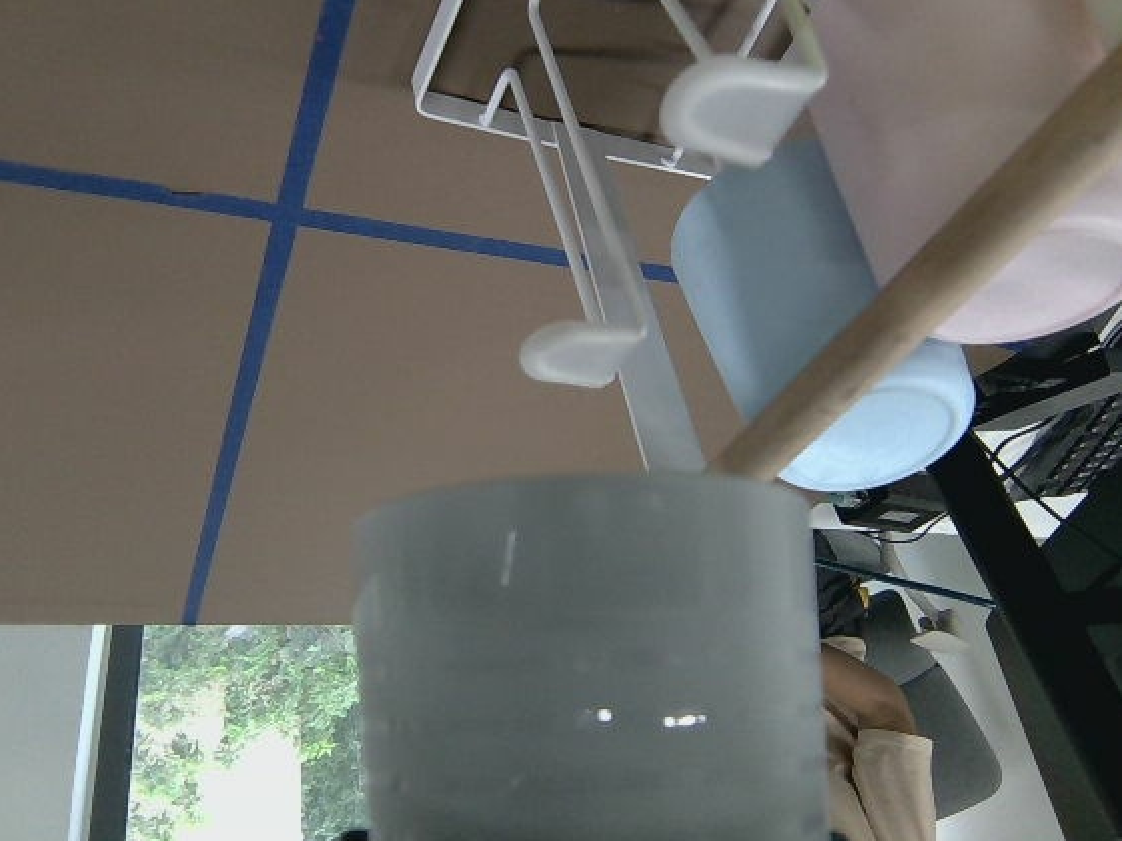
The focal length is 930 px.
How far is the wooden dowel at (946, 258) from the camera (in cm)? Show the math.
Actual span ~ 1.2 cm
Edge pixels: (928, 240), (977, 288)
Apparent span = sqrt((977 - 928)**2 + (288 - 240)**2) = 69 px
Distance = focal length * actual span / apparent span = 930 * 1.2 / 69 = 16.2 cm
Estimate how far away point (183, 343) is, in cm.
41.5
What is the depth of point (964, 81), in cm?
19.6
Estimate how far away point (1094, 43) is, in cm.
19.0
